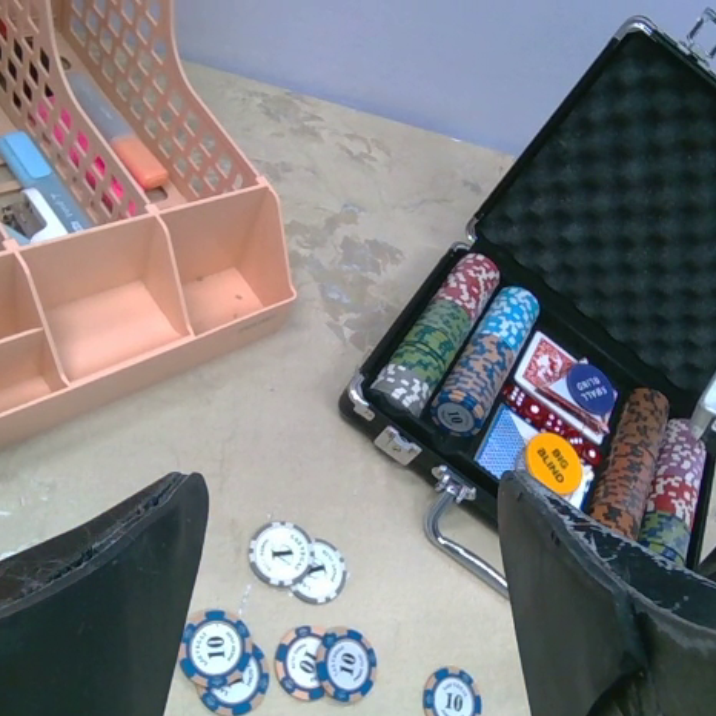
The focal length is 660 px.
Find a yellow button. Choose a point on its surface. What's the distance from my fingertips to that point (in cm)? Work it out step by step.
Where the fingertips would meet: pixel (350, 487), depth ~ 14.8 cm
Yellow button: pixel (555, 461), depth ~ 48.6 cm
Ahead = object depth - fingertip depth = 48.6 - 14.8 = 33.8 cm
Right of the fingertips ~ 13.3 cm
Down from the fingertips ~ 3.9 cm
Total distance = sqrt(ahead**2 + right**2 + down**2) = sqrt(33.8**2 + 13.3**2 + 3.9**2) = 36.5 cm
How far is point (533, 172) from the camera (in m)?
0.53
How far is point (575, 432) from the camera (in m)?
0.53
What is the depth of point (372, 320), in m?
0.53
